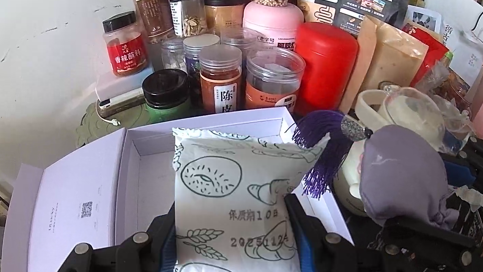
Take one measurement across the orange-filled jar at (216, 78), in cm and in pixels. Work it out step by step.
Actual size ~ 6.0 cm
Edge pixels: (200, 79), (242, 78)
Size in the image = sqrt((242 - 200)**2 + (79 - 78)**2) = 42 px
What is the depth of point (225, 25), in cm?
34.0
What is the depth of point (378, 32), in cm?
25.5
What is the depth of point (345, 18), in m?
0.295
